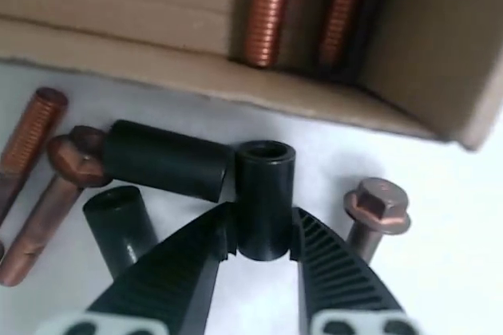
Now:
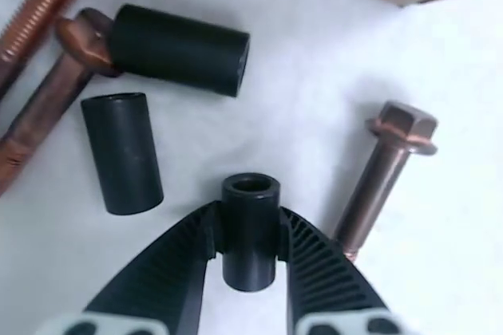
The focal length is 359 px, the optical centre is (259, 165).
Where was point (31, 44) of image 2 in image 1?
[31, 160]
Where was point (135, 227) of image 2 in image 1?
hidden
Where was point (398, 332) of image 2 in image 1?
on the gripper
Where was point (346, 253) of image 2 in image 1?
hidden
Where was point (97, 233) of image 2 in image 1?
hidden
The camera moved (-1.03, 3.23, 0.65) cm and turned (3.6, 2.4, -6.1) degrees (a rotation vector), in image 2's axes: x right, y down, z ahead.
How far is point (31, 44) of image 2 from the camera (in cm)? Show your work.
Match in image 1: (31, 160)
Lens distortion: small
Corrected for the turn = (31, 160) rotated by (-3.6, -2.4, 6.1) degrees = (10, 157)
Parallax in y = 157 − 44 = 113 px
Pixels from centre = 157 − 165 = -8 px
Depth = (focal length × move down − pixels from centre × move ahead) ÷ parallax = (359 × 3.23 − (-8) × 0.65) ÷ 113 = (1159.57 − (-5.2)) ÷ 113 = 1164.77 ÷ 113 = 10.3 cm
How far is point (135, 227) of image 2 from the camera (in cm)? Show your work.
Match in image 1: hidden, so can't triangulate
Estimated depth ≈ 12.8 cm
